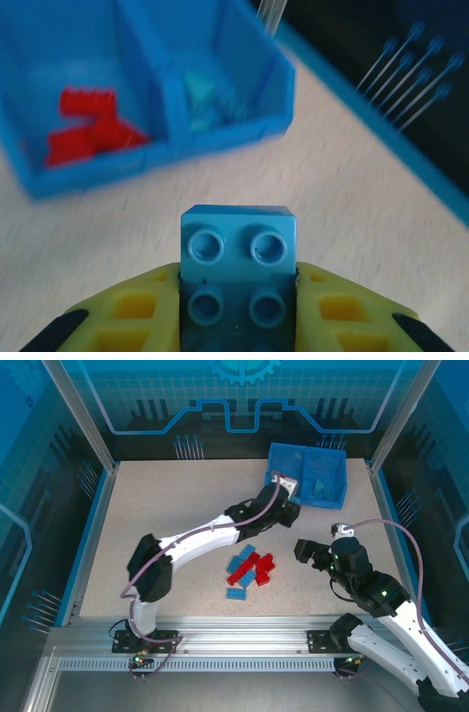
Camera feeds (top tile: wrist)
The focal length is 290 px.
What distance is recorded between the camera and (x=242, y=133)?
1.143ft

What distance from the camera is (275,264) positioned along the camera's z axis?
0.249 ft

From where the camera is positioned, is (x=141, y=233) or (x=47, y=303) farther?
(x=141, y=233)

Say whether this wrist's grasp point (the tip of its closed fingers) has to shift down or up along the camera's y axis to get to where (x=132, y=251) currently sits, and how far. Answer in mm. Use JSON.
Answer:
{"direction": "down", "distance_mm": 45}

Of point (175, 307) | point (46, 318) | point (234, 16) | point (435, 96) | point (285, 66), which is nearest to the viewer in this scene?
point (175, 307)

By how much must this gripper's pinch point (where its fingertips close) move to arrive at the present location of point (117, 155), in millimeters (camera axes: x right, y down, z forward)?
(-120, -55, 195)

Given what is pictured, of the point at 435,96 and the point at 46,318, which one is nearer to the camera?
the point at 46,318

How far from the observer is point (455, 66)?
404mm

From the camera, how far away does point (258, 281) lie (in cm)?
7.9

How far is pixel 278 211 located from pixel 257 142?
32.9 centimetres

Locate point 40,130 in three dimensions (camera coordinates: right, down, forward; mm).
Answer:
(-232, -54, 338)

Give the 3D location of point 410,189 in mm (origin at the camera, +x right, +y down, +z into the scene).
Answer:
(269, 21, 432)

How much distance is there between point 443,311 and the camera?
34.1cm

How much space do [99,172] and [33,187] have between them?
56 mm

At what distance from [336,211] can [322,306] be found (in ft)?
1.10

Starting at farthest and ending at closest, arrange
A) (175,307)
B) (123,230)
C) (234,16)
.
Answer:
(234,16) > (123,230) > (175,307)

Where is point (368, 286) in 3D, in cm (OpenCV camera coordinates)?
(15.9, 13.2, 33.6)

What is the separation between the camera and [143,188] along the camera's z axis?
0.34m

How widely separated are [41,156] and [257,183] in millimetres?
252

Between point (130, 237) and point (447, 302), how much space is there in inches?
15.26

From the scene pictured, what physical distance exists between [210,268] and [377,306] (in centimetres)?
4.2

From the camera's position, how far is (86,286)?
27.1 cm

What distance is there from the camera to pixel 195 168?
14.41 inches

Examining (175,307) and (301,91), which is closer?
(175,307)

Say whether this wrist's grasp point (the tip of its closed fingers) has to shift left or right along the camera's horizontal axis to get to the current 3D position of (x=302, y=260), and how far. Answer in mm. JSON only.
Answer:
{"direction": "right", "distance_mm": 79}

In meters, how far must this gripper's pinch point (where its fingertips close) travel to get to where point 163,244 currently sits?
0.23

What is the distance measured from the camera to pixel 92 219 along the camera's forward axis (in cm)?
30.5
